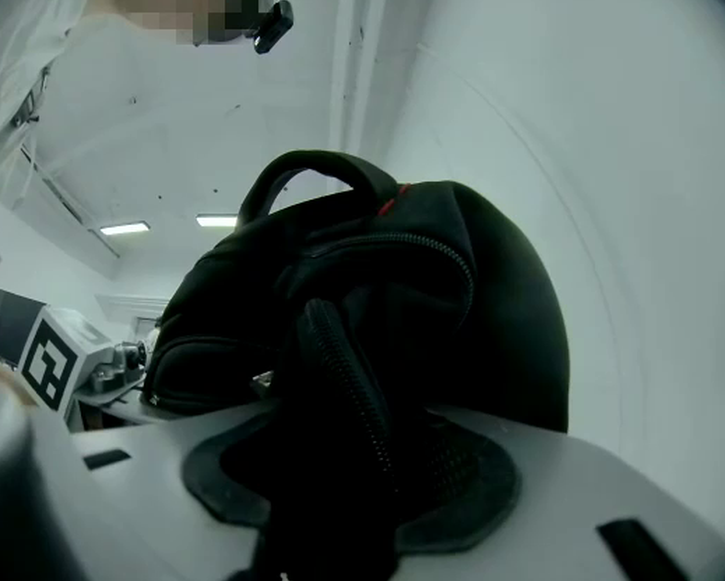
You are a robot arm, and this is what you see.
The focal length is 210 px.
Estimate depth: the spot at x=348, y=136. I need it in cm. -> 147.9 centimeters
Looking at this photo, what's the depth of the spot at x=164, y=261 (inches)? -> 118.0 inches
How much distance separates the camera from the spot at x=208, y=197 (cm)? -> 243.7 centimeters
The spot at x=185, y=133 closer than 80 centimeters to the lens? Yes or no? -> no
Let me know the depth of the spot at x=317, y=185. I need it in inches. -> 98.5 inches
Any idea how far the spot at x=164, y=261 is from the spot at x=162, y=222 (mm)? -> 819 millimeters
